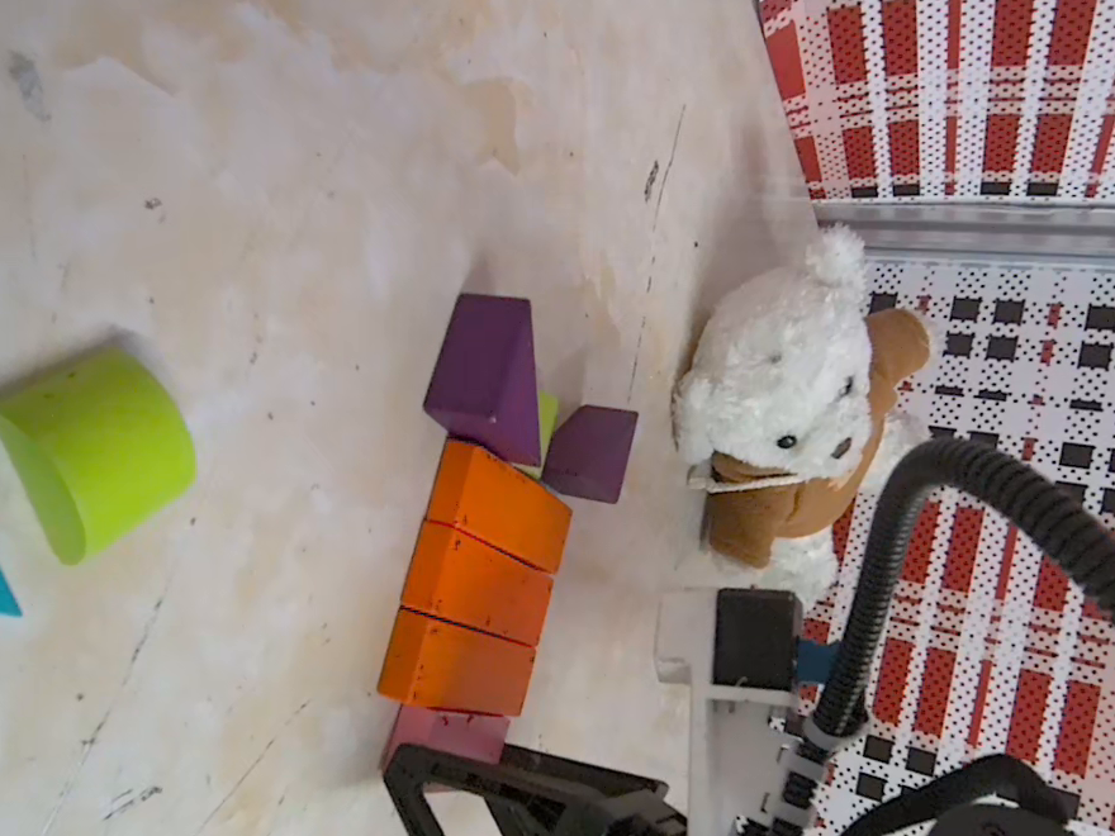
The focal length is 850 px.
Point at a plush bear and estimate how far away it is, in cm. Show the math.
Pixel: (803, 362)
Edges: (715, 551), (866, 278)
Span in the image = sqrt((866 - 715)^2 + (551 - 278)^2) = 312 px
Actual span ≈ 18.9 cm
Depth = focal length * actual span / span in the image = 850 * 18.9 / 312 = 51.5 cm
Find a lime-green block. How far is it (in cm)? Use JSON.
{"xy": [94, 431], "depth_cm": 17.4}
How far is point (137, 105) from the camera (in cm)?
18.5
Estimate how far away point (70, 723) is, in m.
0.197
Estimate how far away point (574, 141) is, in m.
0.354
